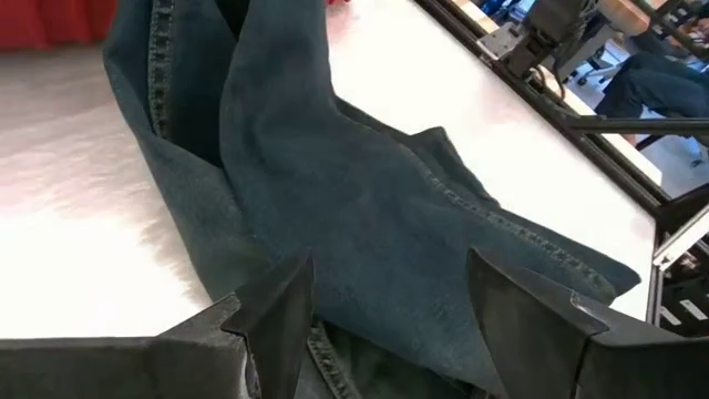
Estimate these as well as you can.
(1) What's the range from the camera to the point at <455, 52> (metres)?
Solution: 0.642 m
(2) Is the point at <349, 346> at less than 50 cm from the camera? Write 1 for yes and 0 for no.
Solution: 1
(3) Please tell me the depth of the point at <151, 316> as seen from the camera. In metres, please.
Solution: 0.241 m
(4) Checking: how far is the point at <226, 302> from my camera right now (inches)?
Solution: 2.8 in
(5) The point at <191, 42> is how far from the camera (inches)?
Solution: 10.2 in
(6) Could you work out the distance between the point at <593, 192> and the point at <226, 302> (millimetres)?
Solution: 677 mm
